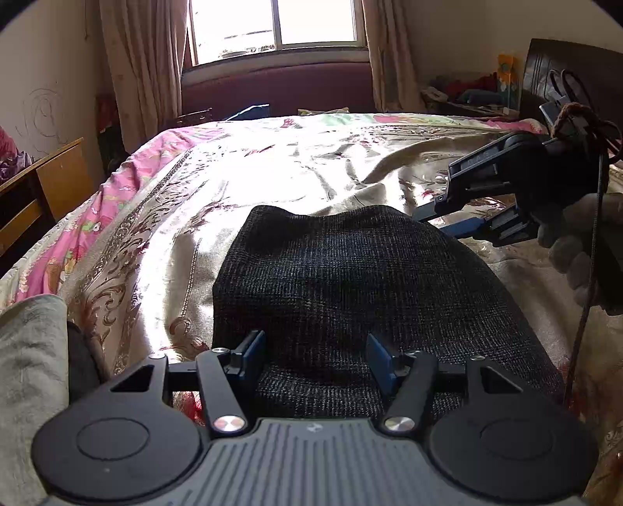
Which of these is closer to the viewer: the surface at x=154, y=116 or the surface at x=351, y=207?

surface at x=351, y=207

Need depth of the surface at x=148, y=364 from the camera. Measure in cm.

8.3

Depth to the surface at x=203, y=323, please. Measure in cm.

21.8

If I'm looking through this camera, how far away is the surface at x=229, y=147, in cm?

69.3

